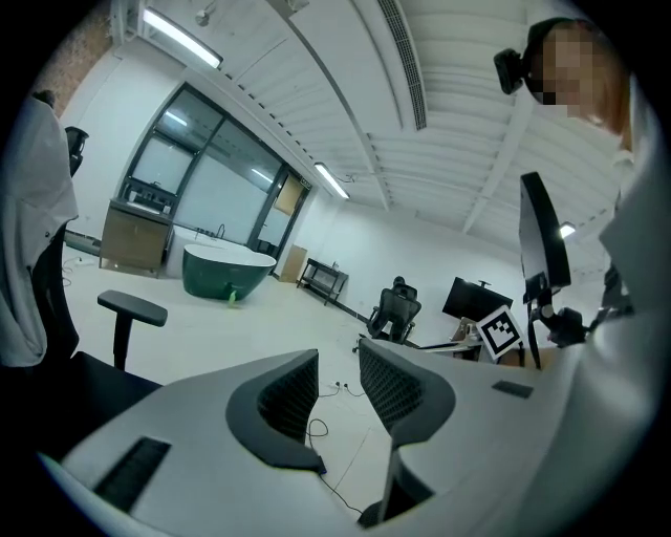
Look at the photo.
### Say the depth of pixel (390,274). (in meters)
3.311 m.

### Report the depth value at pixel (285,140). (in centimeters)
235.2 cm.

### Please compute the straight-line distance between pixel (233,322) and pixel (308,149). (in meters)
3.189 m.

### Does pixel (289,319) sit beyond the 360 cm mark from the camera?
No.

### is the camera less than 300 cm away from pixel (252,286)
Yes.

